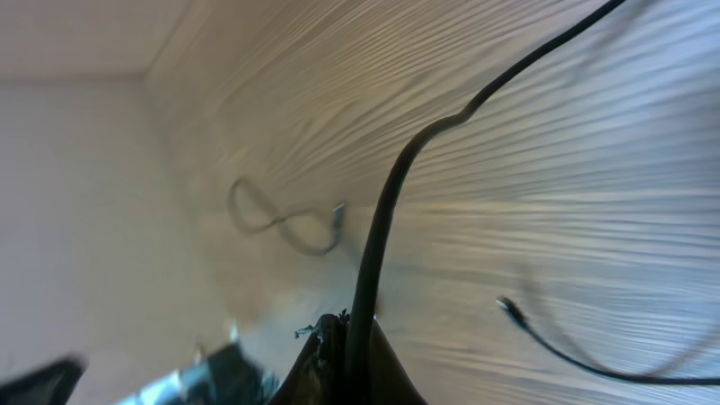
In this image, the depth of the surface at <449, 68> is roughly 303 mm.
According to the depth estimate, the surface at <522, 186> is 288 mm from the camera.
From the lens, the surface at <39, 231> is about 783 mm away.
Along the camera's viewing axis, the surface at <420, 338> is 442 mm out.
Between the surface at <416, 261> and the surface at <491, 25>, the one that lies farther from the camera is the surface at <416, 261>.
